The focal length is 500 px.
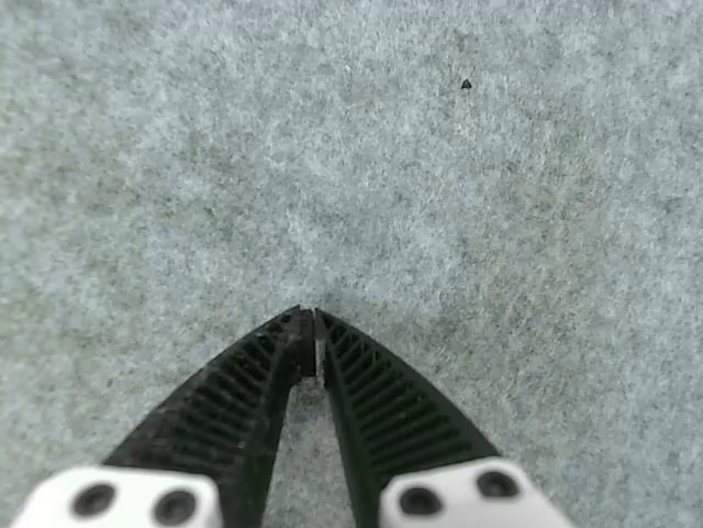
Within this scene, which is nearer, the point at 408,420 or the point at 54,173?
the point at 408,420

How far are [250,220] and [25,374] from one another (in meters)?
0.065

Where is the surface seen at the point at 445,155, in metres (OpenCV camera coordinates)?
(0.029, -0.029, 0.143)

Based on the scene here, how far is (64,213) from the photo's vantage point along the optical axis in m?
0.121

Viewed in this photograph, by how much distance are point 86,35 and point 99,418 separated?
94mm

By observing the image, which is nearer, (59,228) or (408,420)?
(408,420)

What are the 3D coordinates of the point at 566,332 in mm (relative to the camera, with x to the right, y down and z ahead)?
(68, 23, 155)

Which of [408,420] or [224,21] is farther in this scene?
[224,21]

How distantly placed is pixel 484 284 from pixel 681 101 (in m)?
0.090

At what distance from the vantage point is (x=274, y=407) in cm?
10.2

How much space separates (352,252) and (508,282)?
4.9 cm

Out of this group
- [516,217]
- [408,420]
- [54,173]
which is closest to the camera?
[408,420]

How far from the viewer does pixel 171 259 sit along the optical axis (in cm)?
12.7

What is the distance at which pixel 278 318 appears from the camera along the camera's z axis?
0.123 metres

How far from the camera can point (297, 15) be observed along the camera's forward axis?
5.23 inches

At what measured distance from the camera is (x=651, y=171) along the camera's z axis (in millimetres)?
161

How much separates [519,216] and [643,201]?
0.148ft

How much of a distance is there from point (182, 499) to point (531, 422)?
0.115m

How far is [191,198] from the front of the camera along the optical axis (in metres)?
0.128

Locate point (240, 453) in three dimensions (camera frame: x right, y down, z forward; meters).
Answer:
(-0.018, 0.033, 0.083)

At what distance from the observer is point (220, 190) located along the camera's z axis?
12.9 cm

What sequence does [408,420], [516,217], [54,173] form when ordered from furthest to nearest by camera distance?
[516,217]
[54,173]
[408,420]

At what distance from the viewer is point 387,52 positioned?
0.138 metres
